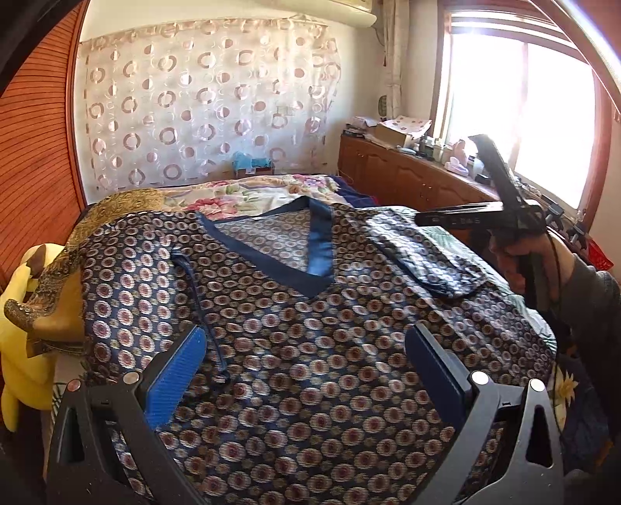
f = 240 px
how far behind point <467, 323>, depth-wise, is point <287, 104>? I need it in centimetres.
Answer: 139.8 cm
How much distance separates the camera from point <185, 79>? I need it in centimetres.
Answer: 121.6 cm
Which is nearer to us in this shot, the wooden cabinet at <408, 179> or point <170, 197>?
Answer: point <170, 197>
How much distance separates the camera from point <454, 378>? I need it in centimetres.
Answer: 6.3 cm
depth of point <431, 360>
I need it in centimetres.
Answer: 7.9 cm
